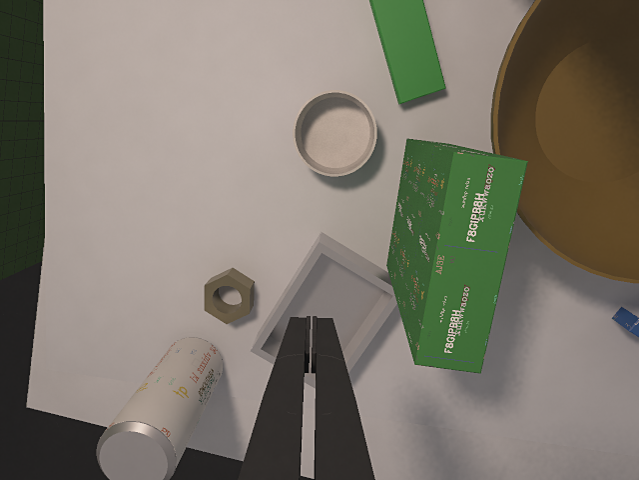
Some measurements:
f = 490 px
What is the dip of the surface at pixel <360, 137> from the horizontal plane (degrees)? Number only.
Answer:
0
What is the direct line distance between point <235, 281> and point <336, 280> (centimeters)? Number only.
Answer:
8.5
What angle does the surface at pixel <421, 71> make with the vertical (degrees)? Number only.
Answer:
90
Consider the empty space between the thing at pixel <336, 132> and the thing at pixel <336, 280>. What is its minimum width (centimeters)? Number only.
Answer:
5.1
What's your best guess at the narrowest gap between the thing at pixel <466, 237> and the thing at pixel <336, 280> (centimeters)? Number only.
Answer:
0.5
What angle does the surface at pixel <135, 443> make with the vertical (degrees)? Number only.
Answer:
90
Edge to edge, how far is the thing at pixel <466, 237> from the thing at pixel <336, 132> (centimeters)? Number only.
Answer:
2.6
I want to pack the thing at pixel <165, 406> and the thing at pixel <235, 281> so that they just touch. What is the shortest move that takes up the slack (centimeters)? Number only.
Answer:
3.2
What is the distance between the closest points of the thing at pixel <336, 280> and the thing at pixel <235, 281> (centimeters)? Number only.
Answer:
1.6
